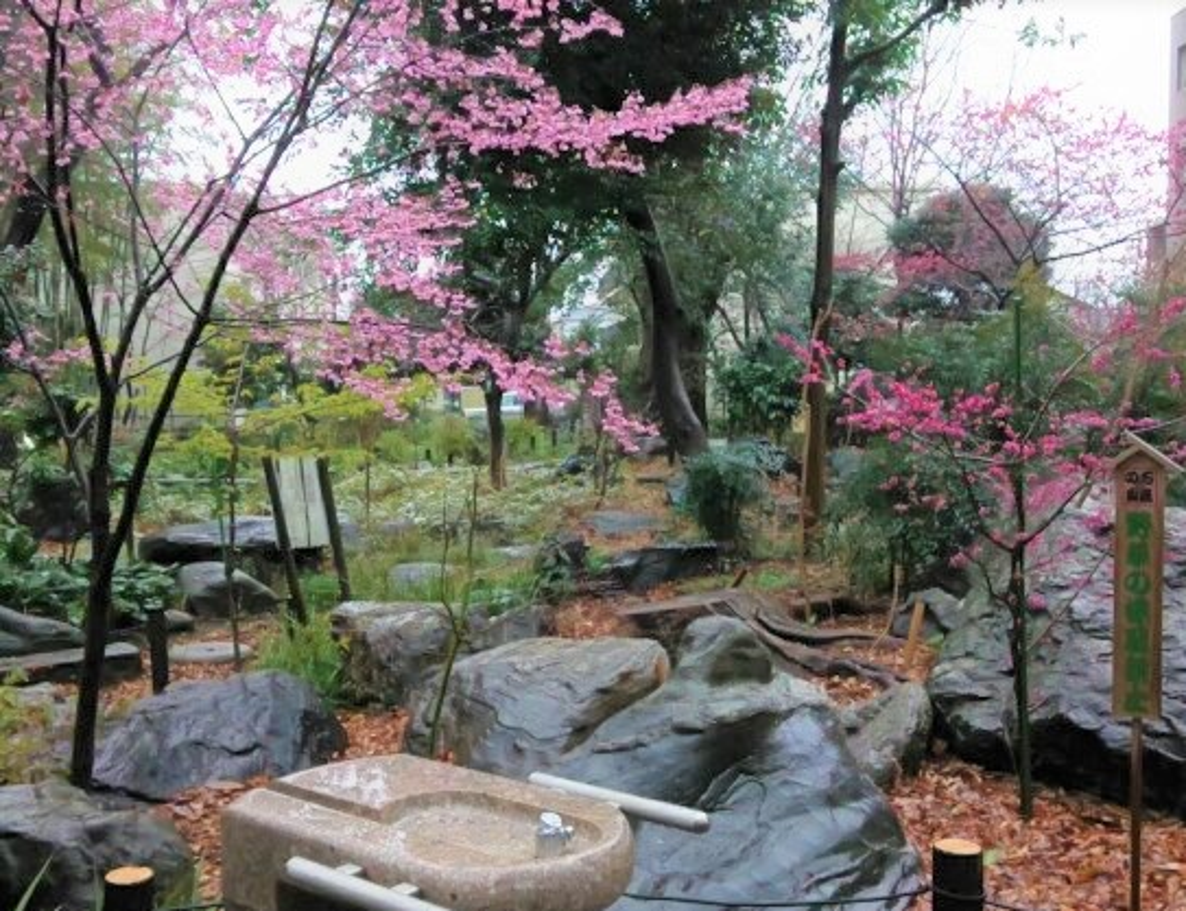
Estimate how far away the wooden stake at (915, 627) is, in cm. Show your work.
Opposite edges: (921, 599), (907, 666)
Actual size ≈ 39.8 cm
Size in the image = √((921 - 907)² + (666 - 599)²) = 68 px
Focal length ≈ 1090 px
Distance from the camera = focal length × actual size / size in the image = 1090 × 39.8 / 68 = 638.0 cm
